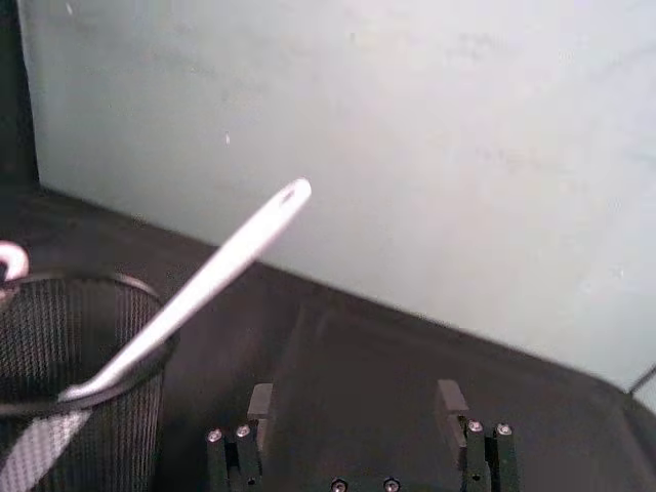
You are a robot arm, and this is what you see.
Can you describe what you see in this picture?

A utensil with a long pale handle leans in a black container on a dark surface, with a plain light grey wall behind and my gripper's black fingers at the bottom edge.

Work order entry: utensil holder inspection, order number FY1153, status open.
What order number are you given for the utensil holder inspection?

Order number FY1153

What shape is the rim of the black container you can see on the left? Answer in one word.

Round

Is it more than 280 mm from the camera to the spot at 296,43? Answer in JSON.

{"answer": true}

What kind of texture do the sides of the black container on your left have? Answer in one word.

Mesh

The spoon handle seen at 221,268 and the spot at 214,344: distance in millimeters? Answer in JSON.

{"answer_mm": 179}

